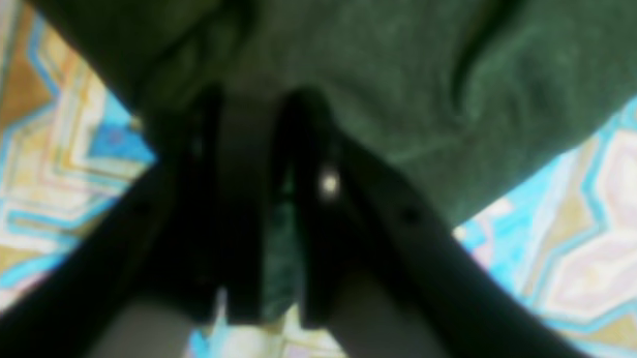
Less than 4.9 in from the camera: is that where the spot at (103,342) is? yep
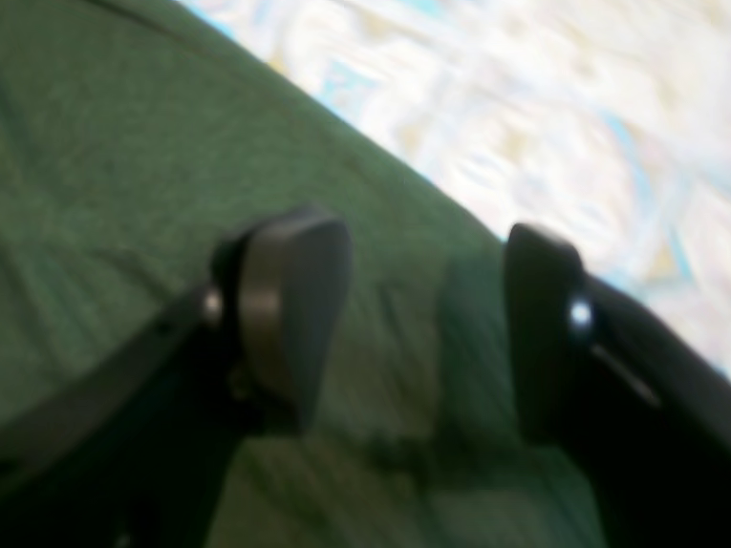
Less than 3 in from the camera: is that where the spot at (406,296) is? nope
